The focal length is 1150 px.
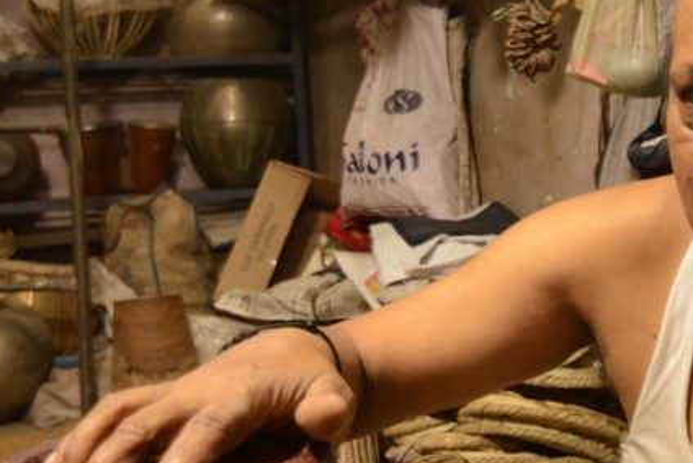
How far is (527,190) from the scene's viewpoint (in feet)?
13.0

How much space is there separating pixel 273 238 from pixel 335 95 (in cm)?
99

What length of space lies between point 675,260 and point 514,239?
0.73 feet

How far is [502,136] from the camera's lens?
13.4 feet

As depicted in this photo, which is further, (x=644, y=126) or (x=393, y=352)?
(x=644, y=126)

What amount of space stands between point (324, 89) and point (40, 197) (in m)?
1.66

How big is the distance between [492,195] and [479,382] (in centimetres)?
267

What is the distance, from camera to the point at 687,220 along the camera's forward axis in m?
1.44

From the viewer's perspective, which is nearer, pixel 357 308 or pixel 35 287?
pixel 357 308

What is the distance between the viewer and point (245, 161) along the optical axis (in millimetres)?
6024

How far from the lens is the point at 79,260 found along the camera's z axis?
4.93 meters

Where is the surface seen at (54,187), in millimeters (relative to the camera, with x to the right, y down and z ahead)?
(-1622, -242, 6450)

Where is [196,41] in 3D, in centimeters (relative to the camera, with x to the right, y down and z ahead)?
(-79, -100, 614)

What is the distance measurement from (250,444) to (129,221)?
4.85 metres

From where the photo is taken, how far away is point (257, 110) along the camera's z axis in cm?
597

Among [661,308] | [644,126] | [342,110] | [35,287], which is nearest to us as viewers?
[661,308]

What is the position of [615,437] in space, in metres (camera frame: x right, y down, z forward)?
(0.68, 0.52, 2.88)

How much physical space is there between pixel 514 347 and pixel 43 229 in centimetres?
501

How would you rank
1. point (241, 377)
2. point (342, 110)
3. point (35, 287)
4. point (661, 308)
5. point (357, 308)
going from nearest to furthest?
point (241, 377), point (661, 308), point (357, 308), point (35, 287), point (342, 110)

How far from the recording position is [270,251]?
541 centimetres

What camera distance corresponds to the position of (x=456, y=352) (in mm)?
1560

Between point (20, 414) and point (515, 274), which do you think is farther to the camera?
point (20, 414)

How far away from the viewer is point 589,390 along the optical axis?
2.95 meters
